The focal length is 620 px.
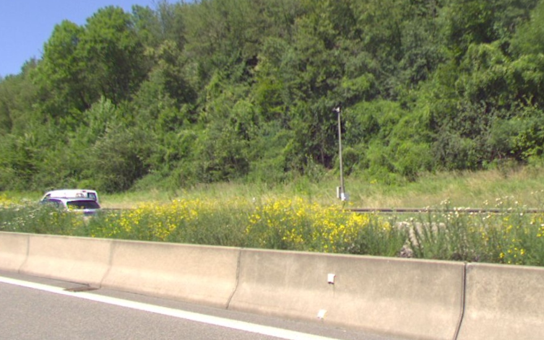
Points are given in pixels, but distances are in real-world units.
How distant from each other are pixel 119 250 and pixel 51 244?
8.43 feet

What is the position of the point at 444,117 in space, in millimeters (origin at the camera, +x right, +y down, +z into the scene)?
(10890, -3211, 38144)

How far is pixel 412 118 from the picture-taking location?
139 feet

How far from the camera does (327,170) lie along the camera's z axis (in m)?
47.6

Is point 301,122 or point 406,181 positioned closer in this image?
point 406,181

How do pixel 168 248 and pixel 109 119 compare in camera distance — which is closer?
pixel 168 248

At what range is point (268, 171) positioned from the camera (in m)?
49.4

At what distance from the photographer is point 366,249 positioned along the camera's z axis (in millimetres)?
8196

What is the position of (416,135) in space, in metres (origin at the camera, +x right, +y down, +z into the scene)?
(9.85, -2.25, 41.45)

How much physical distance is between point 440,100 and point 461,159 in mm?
5100

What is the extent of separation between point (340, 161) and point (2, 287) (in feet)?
106

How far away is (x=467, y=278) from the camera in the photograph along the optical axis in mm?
6027

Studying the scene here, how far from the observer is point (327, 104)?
44972 mm

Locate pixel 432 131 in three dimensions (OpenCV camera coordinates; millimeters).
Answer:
(9797, -2299, 37042)

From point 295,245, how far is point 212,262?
125 centimetres

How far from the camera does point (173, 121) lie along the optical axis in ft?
209

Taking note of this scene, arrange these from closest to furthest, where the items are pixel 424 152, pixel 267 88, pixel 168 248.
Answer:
pixel 168 248 < pixel 424 152 < pixel 267 88

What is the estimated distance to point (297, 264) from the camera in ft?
25.3

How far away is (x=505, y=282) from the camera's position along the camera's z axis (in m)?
5.68

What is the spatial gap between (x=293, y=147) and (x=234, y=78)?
68.5 feet

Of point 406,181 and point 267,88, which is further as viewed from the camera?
point 267,88

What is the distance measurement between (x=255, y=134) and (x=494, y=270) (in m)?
49.6

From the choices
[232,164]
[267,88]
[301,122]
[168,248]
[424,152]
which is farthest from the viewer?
[267,88]
